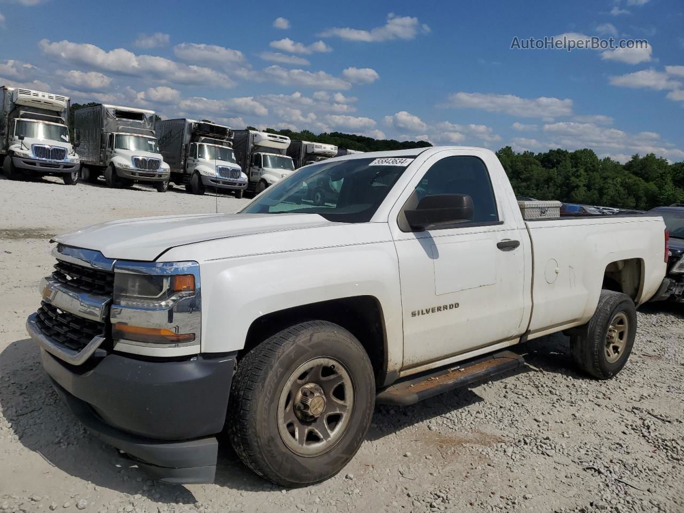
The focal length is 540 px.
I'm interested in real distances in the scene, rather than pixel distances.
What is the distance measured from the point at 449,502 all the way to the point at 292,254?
1.59m

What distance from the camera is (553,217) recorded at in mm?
4605

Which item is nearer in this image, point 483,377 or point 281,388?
point 281,388

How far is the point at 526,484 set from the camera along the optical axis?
3180 millimetres

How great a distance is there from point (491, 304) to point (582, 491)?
49.5 inches

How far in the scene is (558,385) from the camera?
4.83 metres

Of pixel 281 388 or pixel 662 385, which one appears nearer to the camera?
pixel 281 388

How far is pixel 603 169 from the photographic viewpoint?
70.5 metres

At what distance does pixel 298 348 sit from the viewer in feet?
9.14

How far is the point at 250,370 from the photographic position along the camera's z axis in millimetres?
2688

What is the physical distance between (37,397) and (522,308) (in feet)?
11.4

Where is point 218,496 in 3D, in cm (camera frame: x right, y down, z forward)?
(-64, 125, 283)

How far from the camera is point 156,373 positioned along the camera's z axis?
2.46 meters

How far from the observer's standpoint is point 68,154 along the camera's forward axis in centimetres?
2097

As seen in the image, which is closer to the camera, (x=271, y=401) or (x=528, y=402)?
(x=271, y=401)

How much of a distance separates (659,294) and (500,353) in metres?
2.67

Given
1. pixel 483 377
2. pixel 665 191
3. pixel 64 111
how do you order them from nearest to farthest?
pixel 483 377 < pixel 64 111 < pixel 665 191

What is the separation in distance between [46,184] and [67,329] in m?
19.9

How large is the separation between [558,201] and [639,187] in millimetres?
63567

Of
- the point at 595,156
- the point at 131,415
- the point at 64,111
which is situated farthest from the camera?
the point at 595,156

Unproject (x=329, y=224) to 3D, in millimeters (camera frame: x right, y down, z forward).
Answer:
(-71, -192, 3240)

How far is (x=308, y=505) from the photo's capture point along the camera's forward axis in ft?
9.31

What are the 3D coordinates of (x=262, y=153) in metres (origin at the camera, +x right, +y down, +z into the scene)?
(-3.97, -5.15, 27.27)
